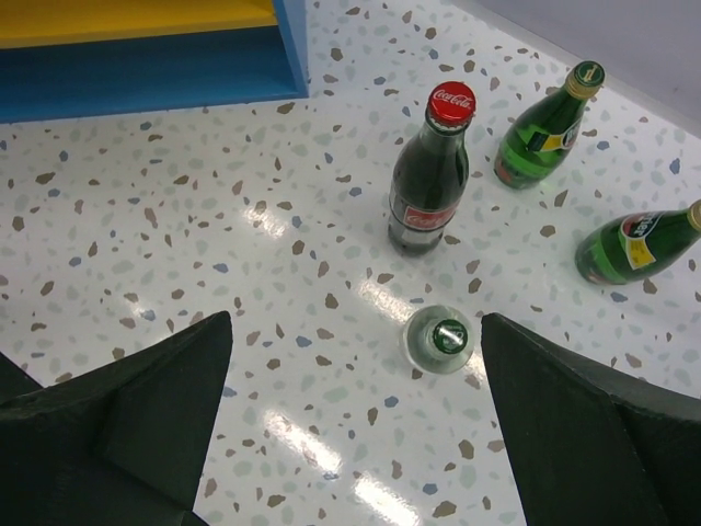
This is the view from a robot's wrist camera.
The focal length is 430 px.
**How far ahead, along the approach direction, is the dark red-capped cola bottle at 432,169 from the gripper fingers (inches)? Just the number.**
6.6

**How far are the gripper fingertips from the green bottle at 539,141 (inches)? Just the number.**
14.1

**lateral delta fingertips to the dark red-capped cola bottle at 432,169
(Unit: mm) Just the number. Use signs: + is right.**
53

